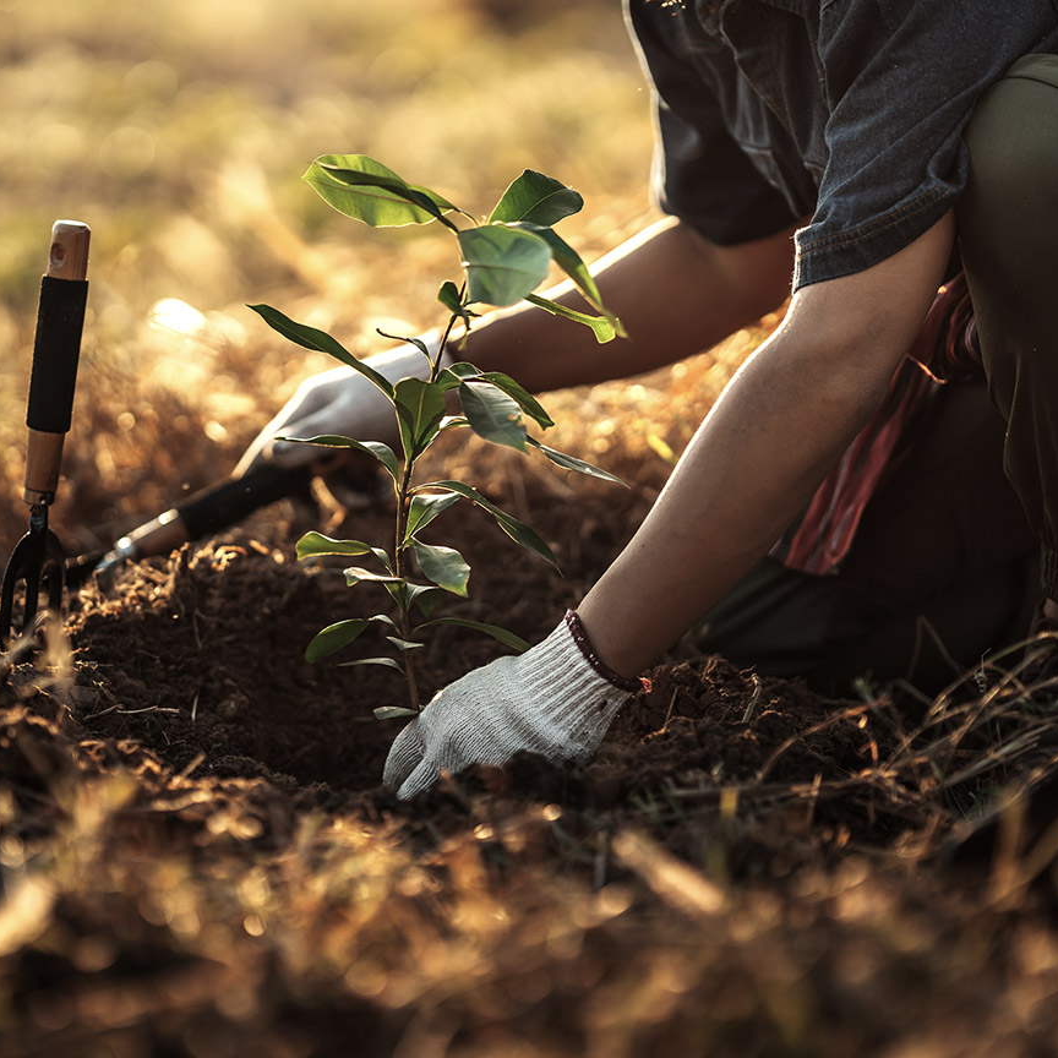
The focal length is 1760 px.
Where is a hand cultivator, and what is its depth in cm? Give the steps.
Pixel: (48, 458)
Edge pixels: (81, 585), (90, 228)
Size in pixels = sqrt((90 - 81)**2 + (585 - 228)**2) = 357 px
Physical size ~ 23.6 cm
Distance = focal length * physical size / size in pixels = 1760 * 23.6 / 357 = 116.3 cm
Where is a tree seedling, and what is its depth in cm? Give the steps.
Pixel: (426, 398)
Edge pixels: (392, 714), (511, 183)
Size in pixels = sqrt((511 - 392)**2 + (714 - 183)**2) = 544 px
Physical size ~ 30.9 cm
Distance = focal length * physical size / size in pixels = 1760 * 30.9 / 544 = 100.0 cm
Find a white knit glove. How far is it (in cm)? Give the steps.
Pixel: (508, 715)
Edge pixels: (386, 761), (632, 691)
Size in pixels = sqrt((632 - 386)**2 + (761 - 691)**2) = 256 px
Physical size ~ 15.3 cm
Distance = focal length * physical size / size in pixels = 1760 * 15.3 / 256 = 105.2 cm
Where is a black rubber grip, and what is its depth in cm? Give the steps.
Pixel: (55, 354)
Edge pixels: (45, 431), (65, 279)
Size in pixels = sqrt((65 - 45)**2 + (431 - 279)**2) = 153 px
Physical size ~ 10.0 cm
Distance = focal length * physical size / size in pixels = 1760 * 10.0 / 153 = 115.0 cm
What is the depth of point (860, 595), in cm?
135.3
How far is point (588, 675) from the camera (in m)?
1.041
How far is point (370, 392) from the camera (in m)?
1.331
